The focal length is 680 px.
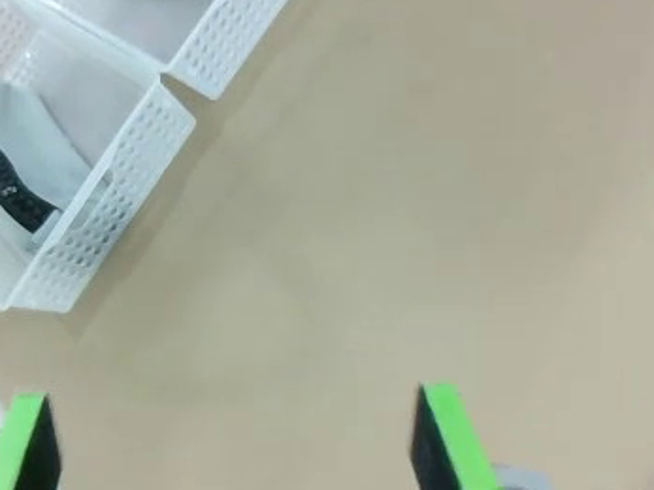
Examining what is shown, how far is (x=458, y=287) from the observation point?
1.386 ft

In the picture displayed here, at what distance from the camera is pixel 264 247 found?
0.481m

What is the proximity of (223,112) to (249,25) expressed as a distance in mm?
71

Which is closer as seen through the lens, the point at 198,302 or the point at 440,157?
the point at 440,157

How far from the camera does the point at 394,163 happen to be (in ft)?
1.511

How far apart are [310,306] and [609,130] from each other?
0.227 m

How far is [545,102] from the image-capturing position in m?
0.432

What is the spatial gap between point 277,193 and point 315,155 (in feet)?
0.125

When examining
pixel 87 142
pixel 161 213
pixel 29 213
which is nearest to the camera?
pixel 29 213

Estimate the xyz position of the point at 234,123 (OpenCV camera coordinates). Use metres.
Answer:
(-0.070, -0.094, 0.519)

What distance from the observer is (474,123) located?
44.7 cm

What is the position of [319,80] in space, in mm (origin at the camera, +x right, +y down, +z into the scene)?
(-4, -123, 502)

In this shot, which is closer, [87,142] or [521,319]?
[521,319]

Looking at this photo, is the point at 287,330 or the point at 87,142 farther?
the point at 87,142

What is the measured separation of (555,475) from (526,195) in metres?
0.171

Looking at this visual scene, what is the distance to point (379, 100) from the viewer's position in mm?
477

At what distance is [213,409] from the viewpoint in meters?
0.460

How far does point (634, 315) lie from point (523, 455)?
10.3 centimetres

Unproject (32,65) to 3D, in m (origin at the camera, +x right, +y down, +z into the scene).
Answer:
(-0.296, -0.184, 0.634)

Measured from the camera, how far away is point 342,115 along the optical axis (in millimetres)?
486

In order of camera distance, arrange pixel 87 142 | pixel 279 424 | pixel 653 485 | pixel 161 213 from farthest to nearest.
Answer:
1. pixel 87 142
2. pixel 161 213
3. pixel 279 424
4. pixel 653 485

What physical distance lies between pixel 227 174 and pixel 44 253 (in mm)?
149

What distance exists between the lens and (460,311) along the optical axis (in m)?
0.418
